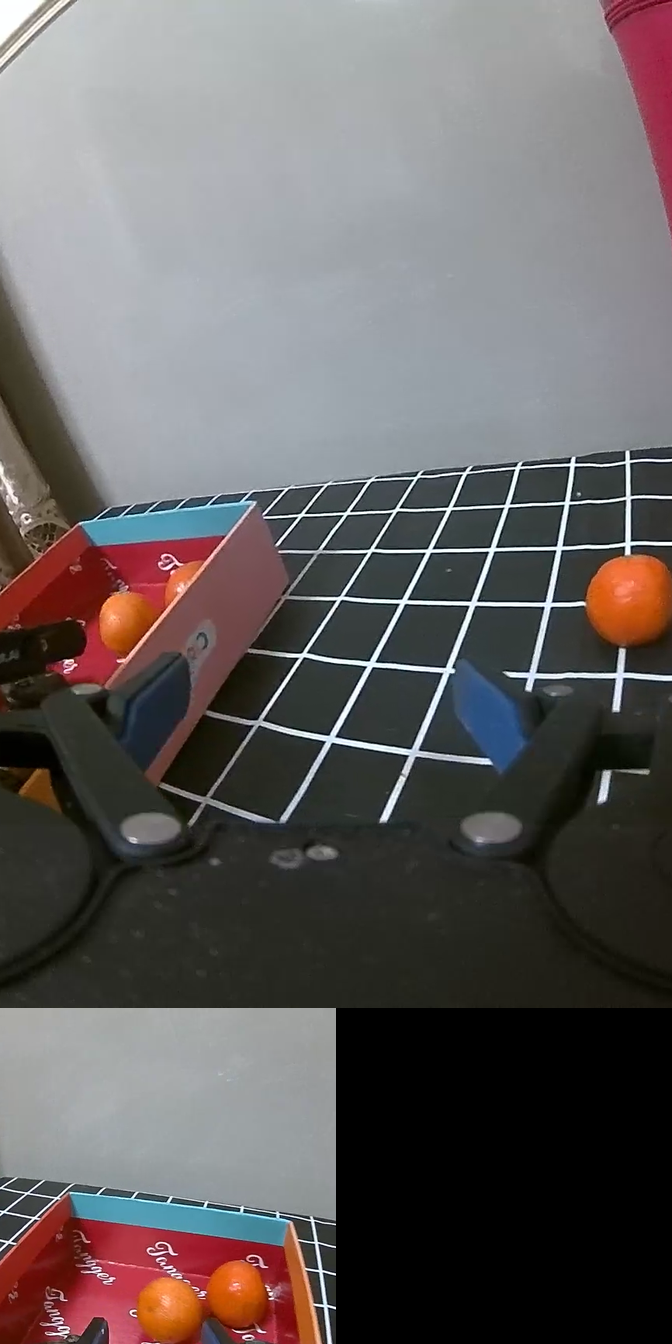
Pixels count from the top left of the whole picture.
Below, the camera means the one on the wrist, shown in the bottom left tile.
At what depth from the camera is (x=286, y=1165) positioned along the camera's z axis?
0.42 m

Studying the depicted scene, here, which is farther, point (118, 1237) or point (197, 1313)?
point (118, 1237)

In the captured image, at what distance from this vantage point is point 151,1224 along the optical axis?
27.7 centimetres

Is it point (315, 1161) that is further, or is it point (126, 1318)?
point (315, 1161)

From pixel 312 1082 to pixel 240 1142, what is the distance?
109mm

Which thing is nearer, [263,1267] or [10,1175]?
[263,1267]

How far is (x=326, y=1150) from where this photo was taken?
40.2cm

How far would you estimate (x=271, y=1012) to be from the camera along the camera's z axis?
367 millimetres

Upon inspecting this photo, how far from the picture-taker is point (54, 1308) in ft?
0.78

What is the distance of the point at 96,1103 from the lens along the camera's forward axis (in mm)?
448

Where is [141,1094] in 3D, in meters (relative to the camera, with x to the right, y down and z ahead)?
(-0.031, -0.096, 0.432)

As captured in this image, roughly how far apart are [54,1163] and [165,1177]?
154mm

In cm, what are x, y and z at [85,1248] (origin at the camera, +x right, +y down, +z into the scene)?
(-6.6, 5.7, 29.0)

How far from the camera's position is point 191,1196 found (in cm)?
45.9

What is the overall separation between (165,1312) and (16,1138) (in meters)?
0.38

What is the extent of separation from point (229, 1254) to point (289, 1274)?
0.188 feet

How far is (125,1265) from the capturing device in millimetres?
288
